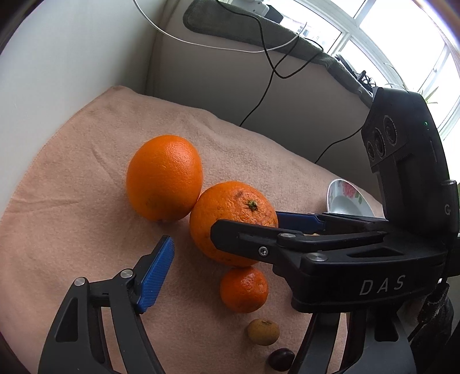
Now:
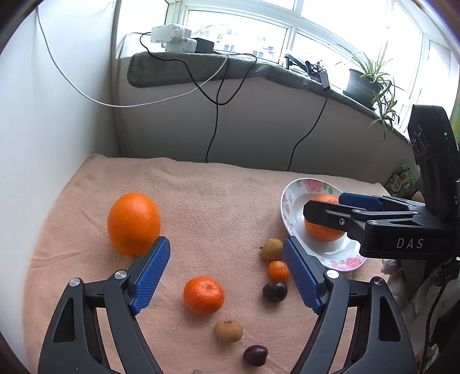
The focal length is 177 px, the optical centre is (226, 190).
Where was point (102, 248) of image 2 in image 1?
[110, 201]
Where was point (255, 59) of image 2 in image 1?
[321, 48]
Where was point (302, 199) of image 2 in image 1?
[338, 200]
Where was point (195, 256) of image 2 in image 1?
hidden
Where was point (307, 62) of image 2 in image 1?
[363, 71]
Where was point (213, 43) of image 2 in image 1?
[281, 17]
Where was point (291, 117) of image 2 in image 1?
[336, 116]
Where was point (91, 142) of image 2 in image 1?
[120, 72]
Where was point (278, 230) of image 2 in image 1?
hidden
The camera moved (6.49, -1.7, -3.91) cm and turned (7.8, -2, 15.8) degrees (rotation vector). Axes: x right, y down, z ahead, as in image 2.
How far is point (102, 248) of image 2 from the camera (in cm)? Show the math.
Match in image 1: (110, 201)
Lens distortion: too large to triangulate
Depth ≈ 17.5 cm
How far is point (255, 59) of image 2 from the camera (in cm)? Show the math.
Match in image 1: (321, 48)
Lens distortion: too large to triangulate
Depth ≈ 33.5 cm
